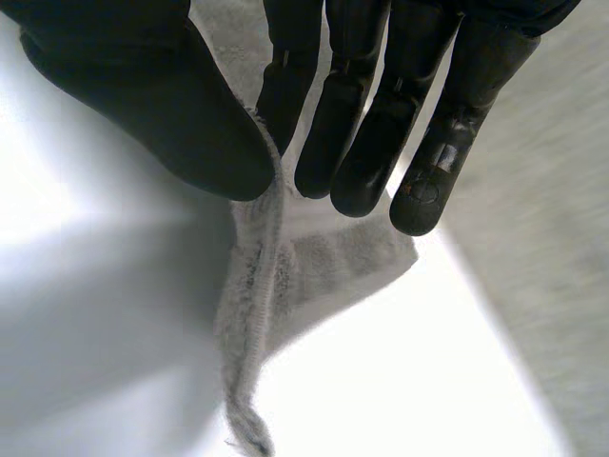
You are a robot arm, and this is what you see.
Quick one: depth of point (545, 256) (cm)?
53.9
Based on this photo, what's the distance between point (536, 242) and point (551, 424) (cm)?
27.8
Estimate the distance that separates point (591, 284) and point (545, 256). Measure in cm.
6.4
Estimate the camera's range to point (591, 284). Measure in cm.
51.3
Find the distance between point (543, 67) and the camera. Measure in cm.
51.3
Please verify whether the lens is less than 30 centimeters from point (536, 242).
no
How distant is point (578, 135) from point (543, 67) (cm)?
10.6
Is point (578, 135) at less than 24 centimeters from the camera?
no
